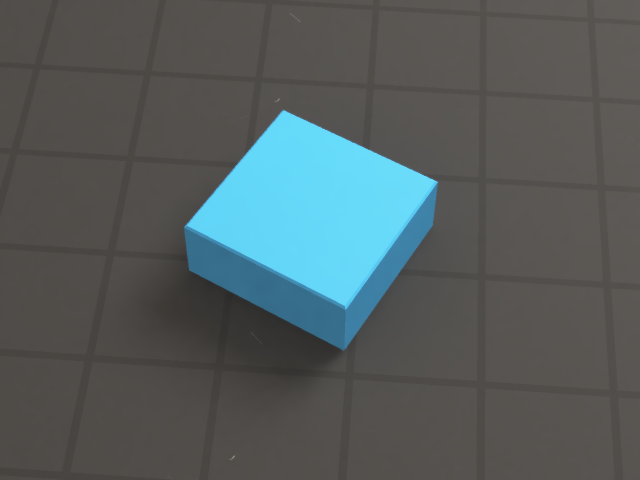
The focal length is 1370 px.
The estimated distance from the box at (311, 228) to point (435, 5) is 14.9 centimeters.
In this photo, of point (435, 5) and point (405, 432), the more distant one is point (435, 5).
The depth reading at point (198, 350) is 47.3 centimeters.
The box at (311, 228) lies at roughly 47.1 centimeters from the camera.
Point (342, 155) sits 49.1 centimeters from the camera.
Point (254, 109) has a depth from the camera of 54.0 centimeters.
